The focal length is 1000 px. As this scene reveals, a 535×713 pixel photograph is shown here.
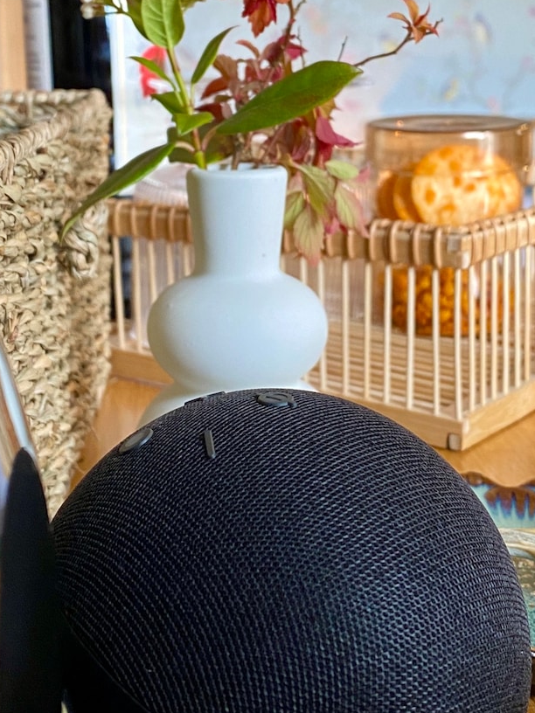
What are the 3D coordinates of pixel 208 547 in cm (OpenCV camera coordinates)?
(-1, 5, 26)

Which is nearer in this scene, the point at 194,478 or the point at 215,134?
the point at 194,478

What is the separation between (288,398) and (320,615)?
76mm

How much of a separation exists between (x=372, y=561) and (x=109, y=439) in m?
0.44

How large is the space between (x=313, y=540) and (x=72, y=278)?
34cm

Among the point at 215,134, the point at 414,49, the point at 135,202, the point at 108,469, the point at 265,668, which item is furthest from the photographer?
the point at 414,49

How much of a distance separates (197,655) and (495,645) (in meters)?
0.08

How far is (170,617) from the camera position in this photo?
0.84 ft

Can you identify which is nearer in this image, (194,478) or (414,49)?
(194,478)

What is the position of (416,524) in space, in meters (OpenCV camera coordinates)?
(0.04, 0.04, 0.27)

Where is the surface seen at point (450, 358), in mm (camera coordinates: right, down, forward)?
(139, 1, 771)

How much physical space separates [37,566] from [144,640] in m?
0.05

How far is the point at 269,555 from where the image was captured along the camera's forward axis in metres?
0.25

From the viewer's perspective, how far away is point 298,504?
0.26 metres

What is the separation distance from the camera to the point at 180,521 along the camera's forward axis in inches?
10.4

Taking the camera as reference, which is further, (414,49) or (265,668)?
(414,49)

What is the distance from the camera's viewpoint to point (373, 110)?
3025mm

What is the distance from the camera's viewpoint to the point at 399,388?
28.7 inches

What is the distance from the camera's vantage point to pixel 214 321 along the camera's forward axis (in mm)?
484

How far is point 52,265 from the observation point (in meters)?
0.51

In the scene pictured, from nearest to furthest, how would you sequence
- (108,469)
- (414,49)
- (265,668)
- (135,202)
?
1. (265,668)
2. (108,469)
3. (135,202)
4. (414,49)

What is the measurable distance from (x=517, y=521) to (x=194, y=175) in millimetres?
247

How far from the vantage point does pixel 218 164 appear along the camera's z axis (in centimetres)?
56
